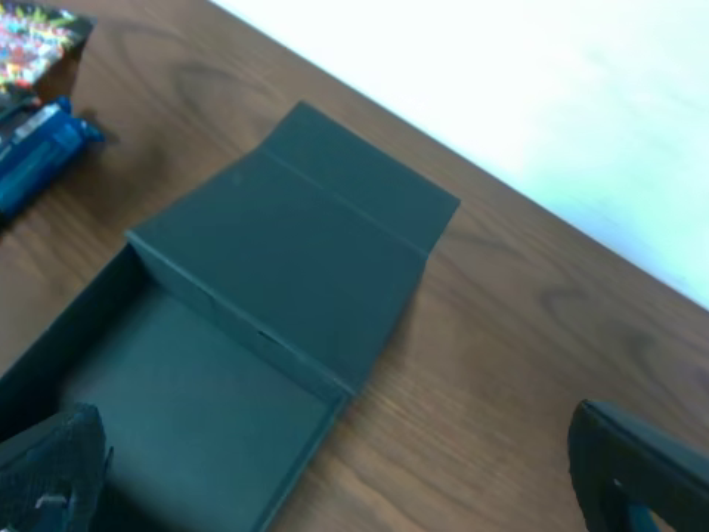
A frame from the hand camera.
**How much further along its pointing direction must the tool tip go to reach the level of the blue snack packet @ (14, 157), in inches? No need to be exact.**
13

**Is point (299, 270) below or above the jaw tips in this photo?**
above

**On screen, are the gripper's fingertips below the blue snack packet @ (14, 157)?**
yes

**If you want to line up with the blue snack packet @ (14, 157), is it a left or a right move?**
left

